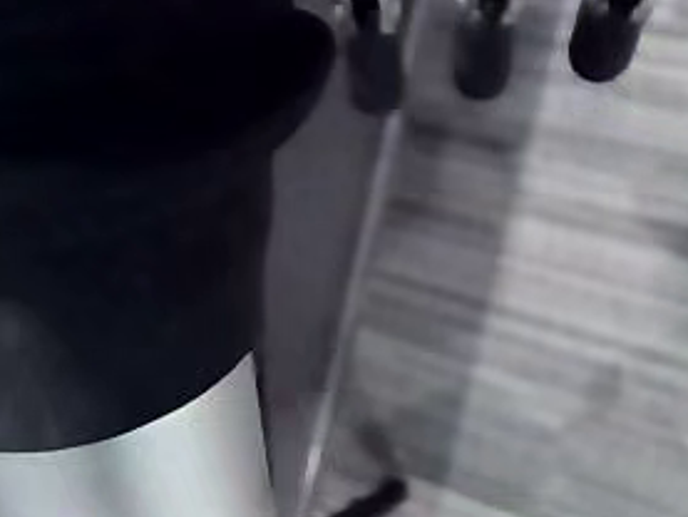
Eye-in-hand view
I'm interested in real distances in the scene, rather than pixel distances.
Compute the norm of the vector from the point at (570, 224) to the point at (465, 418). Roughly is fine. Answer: The actual distance between the point at (570, 224) and the point at (465, 418) is close to 19 centimetres.
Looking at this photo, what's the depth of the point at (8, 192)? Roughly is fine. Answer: The z-distance from the camera to the point at (8, 192) is 7 centimetres.
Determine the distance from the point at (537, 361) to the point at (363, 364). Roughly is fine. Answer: From the point at (537, 361) to the point at (363, 364) it is 16 centimetres.
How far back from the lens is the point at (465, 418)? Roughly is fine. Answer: The distance between the camera and the point at (465, 418) comes out to 65 centimetres.
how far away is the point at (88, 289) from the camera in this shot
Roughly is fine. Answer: The camera is separated from the point at (88, 289) by 8 centimetres.
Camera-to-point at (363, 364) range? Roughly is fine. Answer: Measured from the camera, the point at (363, 364) is 69 centimetres away.
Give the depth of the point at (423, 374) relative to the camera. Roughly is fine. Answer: Along the camera's viewing axis, the point at (423, 374) is 67 centimetres out.
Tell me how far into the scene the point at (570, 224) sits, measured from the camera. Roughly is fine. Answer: Relative to the camera, the point at (570, 224) sits at a depth of 59 centimetres.
